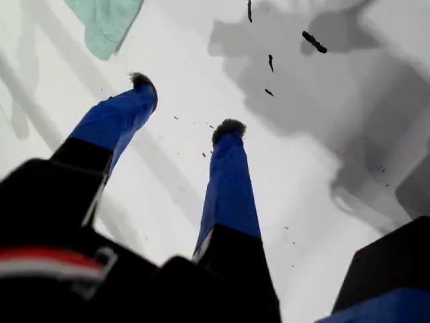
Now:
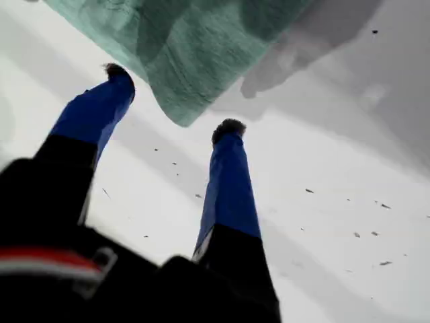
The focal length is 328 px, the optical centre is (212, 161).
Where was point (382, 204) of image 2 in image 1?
[209, 124]
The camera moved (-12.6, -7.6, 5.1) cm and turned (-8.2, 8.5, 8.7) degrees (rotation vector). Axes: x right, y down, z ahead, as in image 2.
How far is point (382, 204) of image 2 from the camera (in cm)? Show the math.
Match in image 1: (209, 124)
Lens distortion: small
Corrected for the turn = (209, 124) rotated by (8.2, -8.5, -8.7) degrees = (150, 79)
Parallax in x = 150 − 382 = -232 px
Pixels from centre = 150 − 212 = -62 px
Depth = (focal length × move right − pixels from centre × move ahead) ÷ parallax = (328 × (-12.6) − (-62) × 5.1) ÷ (-232) = (-4132.8 − (-316.2)) ÷ (-232) = -3816.6 ÷ (-232) = 16.5 cm
